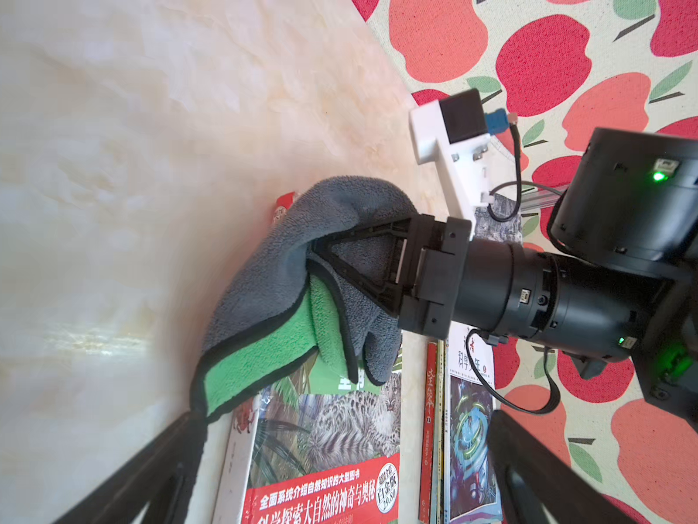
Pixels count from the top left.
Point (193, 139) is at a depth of 7.9 inches.
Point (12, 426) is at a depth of 4.9 inches.
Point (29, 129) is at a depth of 5.4 inches.
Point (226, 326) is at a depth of 6.0 inches.
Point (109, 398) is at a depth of 5.9 inches.
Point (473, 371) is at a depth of 18.8 inches.
